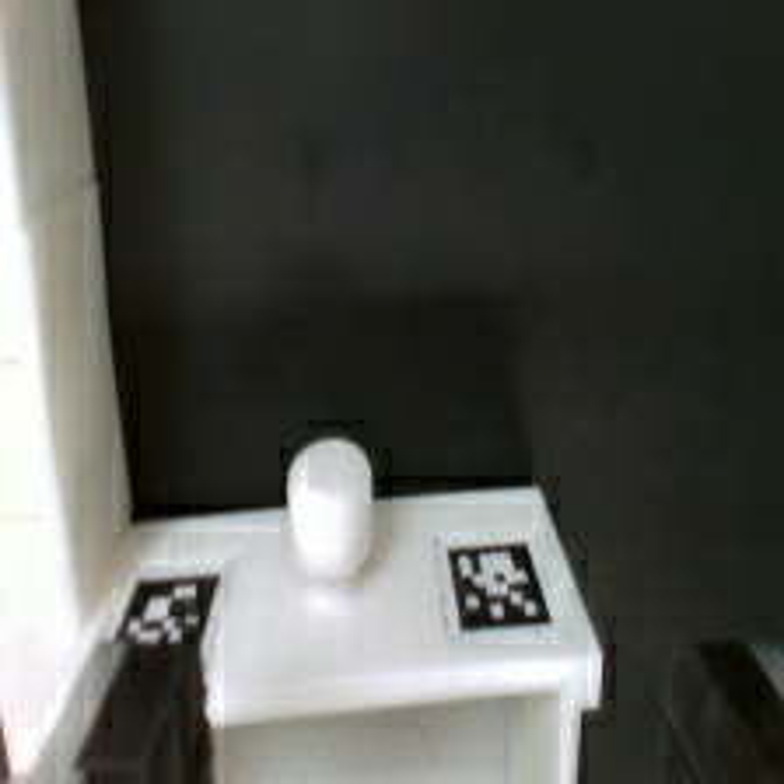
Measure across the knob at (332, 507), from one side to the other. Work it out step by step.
Actual size ≈ 1.8 cm
Opposite edges: (288, 507), (372, 507)
Size in the image = 372 - 288 = 84 px
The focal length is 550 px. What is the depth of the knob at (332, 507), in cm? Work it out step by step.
Depth = focal length × actual size / size in the image = 550 × 1.8 / 84 = 11.8 cm
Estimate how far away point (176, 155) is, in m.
0.132
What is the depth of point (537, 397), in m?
0.150
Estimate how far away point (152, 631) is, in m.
0.123
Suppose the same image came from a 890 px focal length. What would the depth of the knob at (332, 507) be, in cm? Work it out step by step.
Depth = focal length × actual size / size in the image = 890 × 1.8 / 84 = 19.1 cm
